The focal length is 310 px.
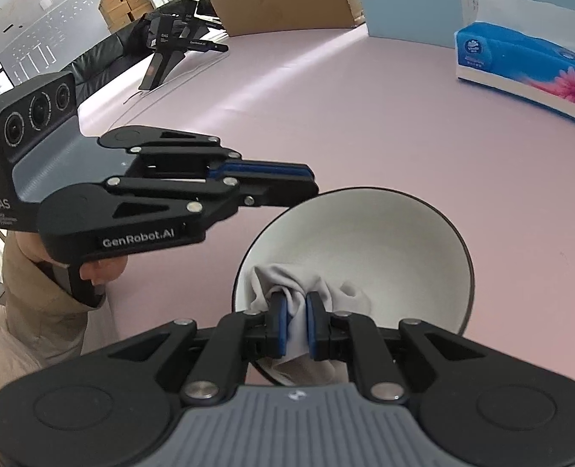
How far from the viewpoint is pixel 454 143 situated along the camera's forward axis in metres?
0.244

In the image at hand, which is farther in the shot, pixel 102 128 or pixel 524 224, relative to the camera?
pixel 102 128

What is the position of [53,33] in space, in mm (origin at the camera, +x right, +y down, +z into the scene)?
(-3542, -2939, 3012)

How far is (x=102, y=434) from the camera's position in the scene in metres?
0.039

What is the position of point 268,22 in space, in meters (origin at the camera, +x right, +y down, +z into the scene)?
(-0.047, -0.495, 0.626)

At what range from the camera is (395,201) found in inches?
6.07

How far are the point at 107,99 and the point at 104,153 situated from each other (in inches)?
33.67

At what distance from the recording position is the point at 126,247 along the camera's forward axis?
129mm

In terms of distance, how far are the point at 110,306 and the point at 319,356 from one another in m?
0.234

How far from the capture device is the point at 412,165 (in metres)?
0.244

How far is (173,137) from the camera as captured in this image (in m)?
0.200

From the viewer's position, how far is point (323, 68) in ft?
1.357

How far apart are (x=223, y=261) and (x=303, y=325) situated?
0.473ft

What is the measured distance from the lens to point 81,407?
0.145ft

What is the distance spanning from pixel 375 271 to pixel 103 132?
0.659 m

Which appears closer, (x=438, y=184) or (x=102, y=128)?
(x=438, y=184)

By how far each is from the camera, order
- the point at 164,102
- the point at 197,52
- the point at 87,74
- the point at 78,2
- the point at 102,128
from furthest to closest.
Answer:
the point at 78,2 > the point at 87,74 > the point at 197,52 > the point at 102,128 > the point at 164,102
